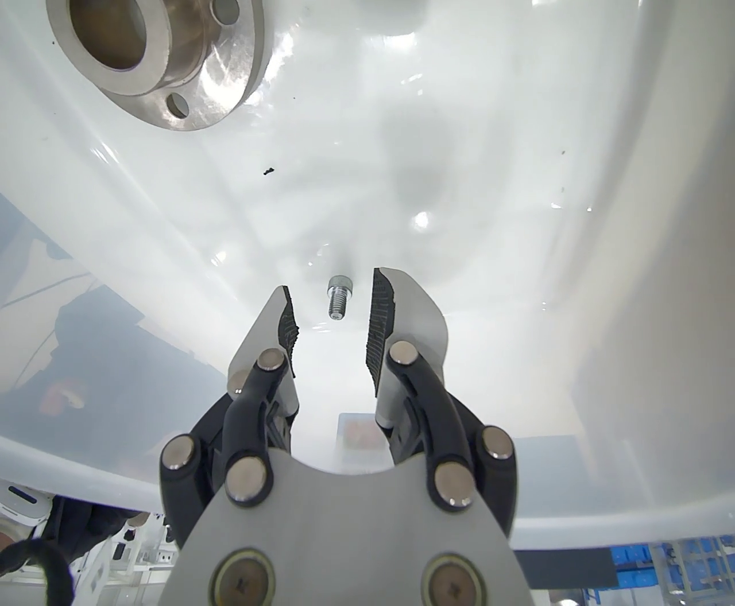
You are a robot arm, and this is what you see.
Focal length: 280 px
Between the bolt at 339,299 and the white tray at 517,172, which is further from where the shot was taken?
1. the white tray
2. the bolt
2. the bolt
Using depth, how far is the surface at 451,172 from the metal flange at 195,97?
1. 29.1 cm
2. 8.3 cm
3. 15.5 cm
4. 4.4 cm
2. 8.3 cm
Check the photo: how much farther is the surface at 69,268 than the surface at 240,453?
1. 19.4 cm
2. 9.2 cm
2. 9.2 cm
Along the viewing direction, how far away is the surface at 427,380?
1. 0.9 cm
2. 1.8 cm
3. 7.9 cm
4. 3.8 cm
3. 7.9 cm
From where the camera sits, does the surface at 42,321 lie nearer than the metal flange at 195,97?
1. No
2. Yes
1. No
